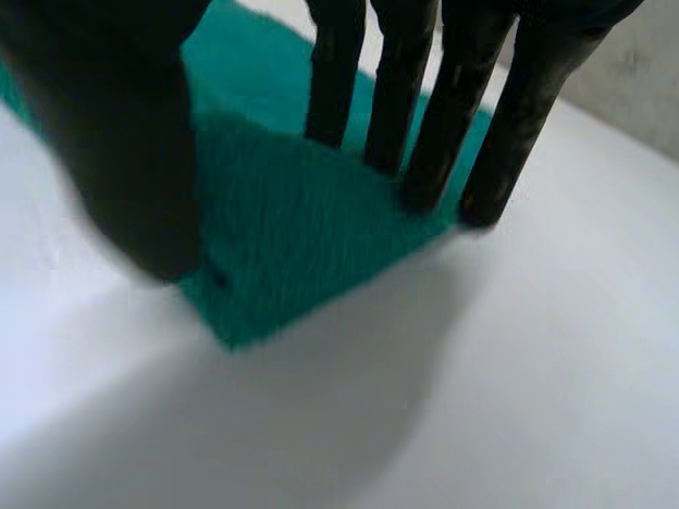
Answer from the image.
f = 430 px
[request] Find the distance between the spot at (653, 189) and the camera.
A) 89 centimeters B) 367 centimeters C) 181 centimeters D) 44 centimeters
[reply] D
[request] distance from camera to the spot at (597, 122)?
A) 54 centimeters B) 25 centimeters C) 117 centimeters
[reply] A
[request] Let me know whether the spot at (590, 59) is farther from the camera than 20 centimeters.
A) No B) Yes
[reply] B
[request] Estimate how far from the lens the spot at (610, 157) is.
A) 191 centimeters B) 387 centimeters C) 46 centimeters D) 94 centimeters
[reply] C
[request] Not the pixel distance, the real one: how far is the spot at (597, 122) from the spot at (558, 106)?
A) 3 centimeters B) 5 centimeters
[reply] B
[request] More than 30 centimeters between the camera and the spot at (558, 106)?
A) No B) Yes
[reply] B
